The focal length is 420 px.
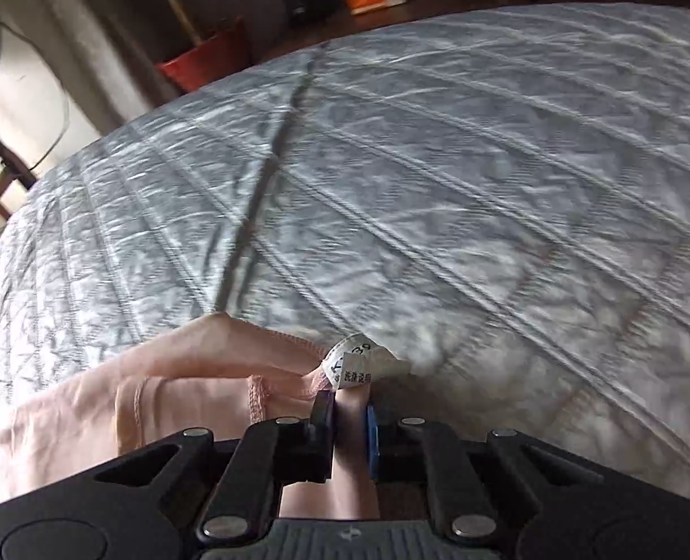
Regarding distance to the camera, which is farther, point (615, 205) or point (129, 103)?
point (129, 103)

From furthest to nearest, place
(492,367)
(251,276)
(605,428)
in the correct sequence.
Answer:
(251,276) > (492,367) > (605,428)

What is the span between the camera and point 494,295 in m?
0.192

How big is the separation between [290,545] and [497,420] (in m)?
0.124

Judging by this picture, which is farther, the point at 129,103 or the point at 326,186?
the point at 129,103

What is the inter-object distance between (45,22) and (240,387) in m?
1.343

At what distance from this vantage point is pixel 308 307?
0.735ft

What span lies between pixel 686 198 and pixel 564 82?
138mm

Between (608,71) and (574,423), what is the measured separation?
0.279 metres

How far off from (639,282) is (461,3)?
3.020ft

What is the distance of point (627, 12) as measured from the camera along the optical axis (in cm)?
32.0

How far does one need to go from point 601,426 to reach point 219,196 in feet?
0.982

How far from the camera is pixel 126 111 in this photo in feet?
3.643

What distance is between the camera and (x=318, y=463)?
3.53 inches

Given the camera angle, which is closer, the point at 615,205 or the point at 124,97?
the point at 615,205

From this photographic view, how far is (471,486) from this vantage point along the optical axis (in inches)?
2.53

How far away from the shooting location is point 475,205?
9.04 inches

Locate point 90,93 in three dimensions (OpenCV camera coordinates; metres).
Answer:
(-0.796, -0.599, 1.056)

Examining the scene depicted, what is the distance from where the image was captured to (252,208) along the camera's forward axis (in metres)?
0.296

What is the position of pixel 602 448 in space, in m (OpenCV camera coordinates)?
(0.098, 0.063, 0.129)

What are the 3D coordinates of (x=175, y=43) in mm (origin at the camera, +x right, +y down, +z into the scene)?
(-526, -742, 1086)

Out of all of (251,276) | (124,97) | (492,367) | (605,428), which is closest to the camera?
(605,428)

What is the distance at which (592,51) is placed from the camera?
27.8 centimetres
